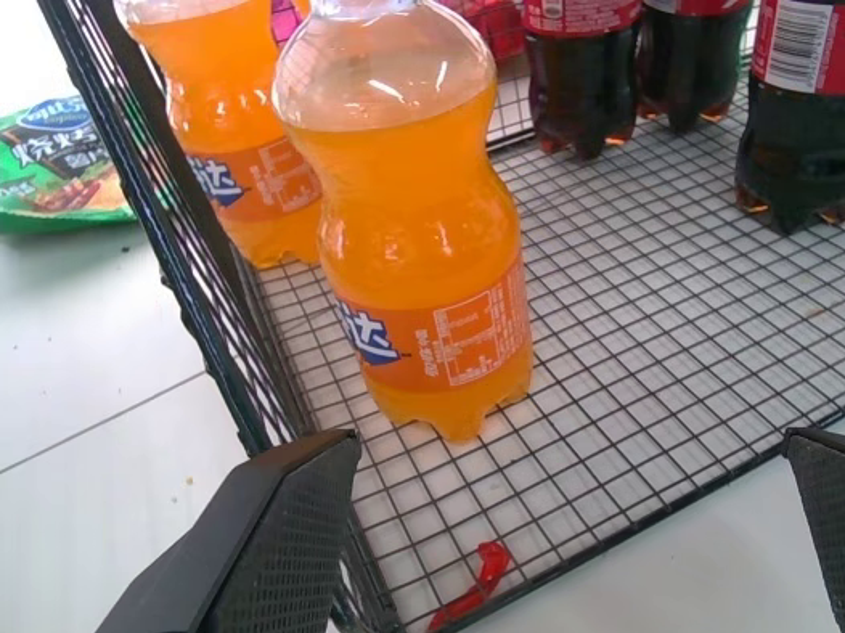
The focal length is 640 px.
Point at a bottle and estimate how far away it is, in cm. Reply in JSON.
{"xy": [383, 81], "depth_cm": 15.2}
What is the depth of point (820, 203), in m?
0.282
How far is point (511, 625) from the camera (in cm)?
18.6
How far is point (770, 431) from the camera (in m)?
0.221
